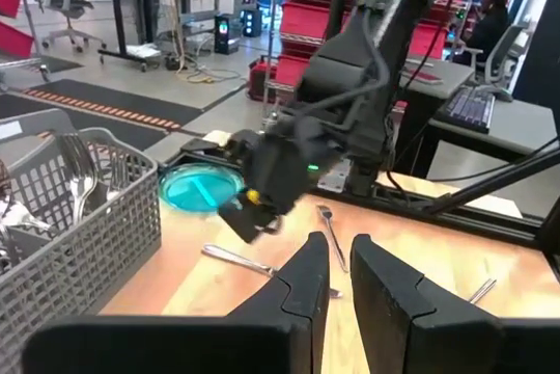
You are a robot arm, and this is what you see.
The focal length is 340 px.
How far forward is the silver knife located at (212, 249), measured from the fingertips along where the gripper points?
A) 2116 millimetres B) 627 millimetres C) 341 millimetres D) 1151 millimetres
C

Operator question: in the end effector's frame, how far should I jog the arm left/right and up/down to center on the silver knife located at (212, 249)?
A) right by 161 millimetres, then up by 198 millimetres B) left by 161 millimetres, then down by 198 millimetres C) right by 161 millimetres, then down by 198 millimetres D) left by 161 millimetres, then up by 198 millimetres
B

